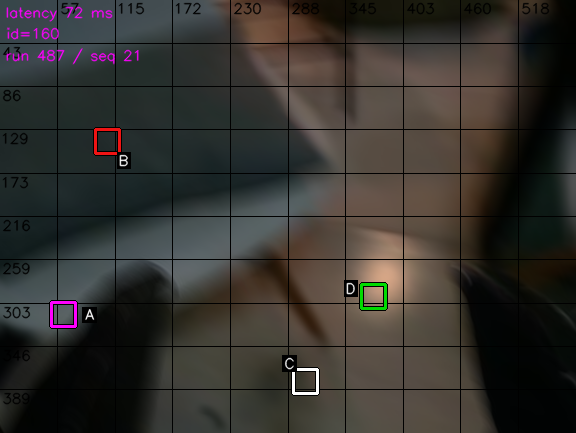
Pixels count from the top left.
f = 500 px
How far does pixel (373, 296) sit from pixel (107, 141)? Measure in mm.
The distance is about 647 mm.
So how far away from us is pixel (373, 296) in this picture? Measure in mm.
Around 994 mm.
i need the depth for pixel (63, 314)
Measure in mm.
About 496 mm from the camera.
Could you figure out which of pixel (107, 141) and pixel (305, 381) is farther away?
The more distant is pixel (305, 381).
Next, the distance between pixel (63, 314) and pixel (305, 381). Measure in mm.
Somewhere around 503 mm.
